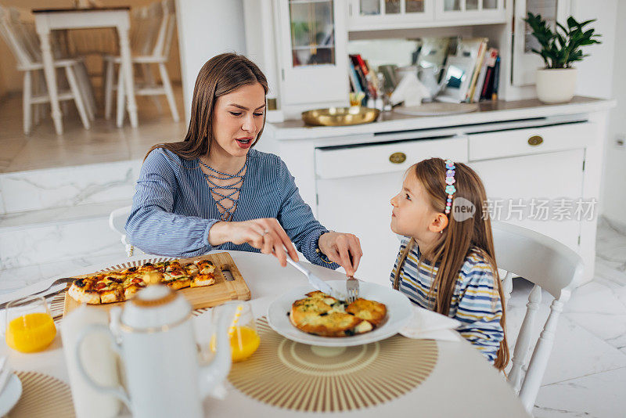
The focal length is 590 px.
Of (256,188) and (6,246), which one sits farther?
(6,246)

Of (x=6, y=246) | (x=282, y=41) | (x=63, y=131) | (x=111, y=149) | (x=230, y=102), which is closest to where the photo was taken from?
(x=230, y=102)

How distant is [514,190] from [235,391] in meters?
2.10

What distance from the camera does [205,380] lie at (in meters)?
0.76

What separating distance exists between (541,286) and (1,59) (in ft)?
22.6

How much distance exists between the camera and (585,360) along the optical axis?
219cm

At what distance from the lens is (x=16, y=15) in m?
4.51

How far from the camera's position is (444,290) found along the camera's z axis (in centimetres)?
130

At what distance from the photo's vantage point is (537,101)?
2.76m

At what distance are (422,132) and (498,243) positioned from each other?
110 centimetres

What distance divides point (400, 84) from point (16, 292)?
6.44 ft

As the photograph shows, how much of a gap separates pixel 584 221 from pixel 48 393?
2.56 meters

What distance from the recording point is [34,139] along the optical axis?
4.18 m

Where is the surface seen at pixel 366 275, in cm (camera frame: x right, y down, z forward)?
(23, 29, 257)

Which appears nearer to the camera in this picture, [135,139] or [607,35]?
[607,35]

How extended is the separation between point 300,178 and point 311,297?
4.30 feet

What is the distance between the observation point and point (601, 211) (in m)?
3.56

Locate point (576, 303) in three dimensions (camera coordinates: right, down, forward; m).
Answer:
(1.18, 0.42, 2.65)

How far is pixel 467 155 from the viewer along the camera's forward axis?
2.49 meters

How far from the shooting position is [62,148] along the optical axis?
3.85 meters

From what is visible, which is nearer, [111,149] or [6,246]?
[6,246]

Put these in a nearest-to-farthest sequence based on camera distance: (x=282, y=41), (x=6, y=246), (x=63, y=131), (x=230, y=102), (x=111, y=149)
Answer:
1. (x=230, y=102)
2. (x=282, y=41)
3. (x=6, y=246)
4. (x=111, y=149)
5. (x=63, y=131)

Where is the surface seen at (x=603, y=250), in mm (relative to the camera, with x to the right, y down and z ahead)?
(1589, 225, 3238)
